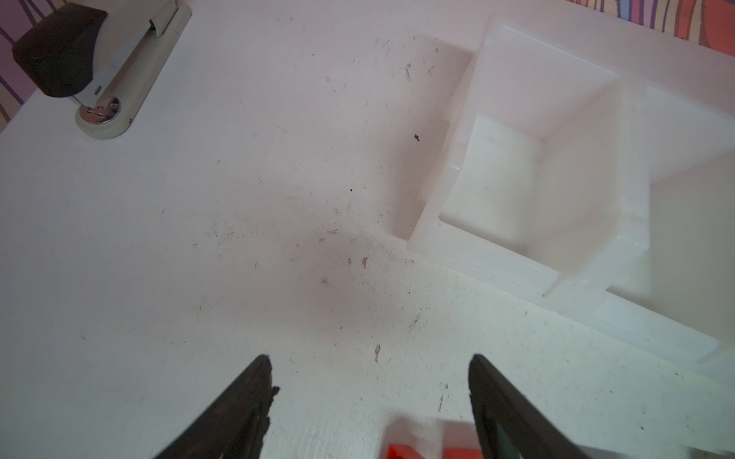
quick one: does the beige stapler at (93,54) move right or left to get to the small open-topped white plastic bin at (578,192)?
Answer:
Right.
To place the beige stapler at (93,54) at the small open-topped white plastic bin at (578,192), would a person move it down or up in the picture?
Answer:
Down.
